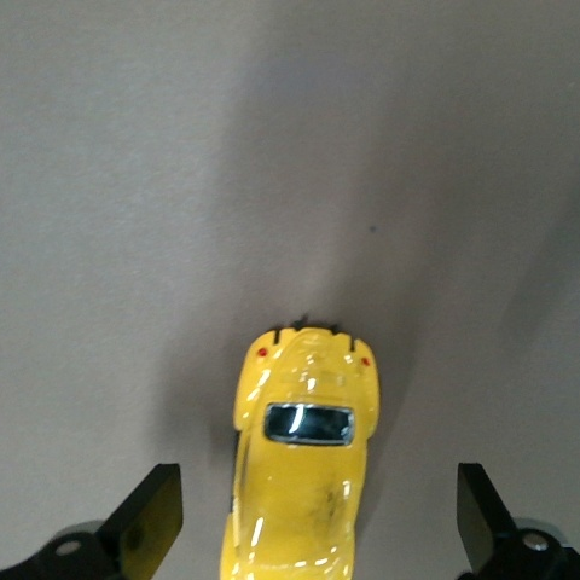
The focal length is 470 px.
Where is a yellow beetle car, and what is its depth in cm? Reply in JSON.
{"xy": [307, 392], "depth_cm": 13.9}
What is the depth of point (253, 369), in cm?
14.8
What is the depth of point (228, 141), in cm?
14.3
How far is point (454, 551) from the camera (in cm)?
19.6
